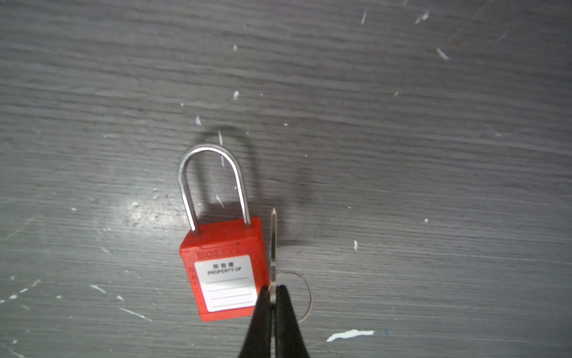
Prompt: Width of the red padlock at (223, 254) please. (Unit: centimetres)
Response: 3.8

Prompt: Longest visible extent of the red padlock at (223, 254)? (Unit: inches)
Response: 3.4

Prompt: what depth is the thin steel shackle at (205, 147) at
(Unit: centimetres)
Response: 9.5

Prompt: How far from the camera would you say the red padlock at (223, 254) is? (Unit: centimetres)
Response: 9.6

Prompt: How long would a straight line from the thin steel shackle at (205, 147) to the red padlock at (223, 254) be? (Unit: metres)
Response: 0.048

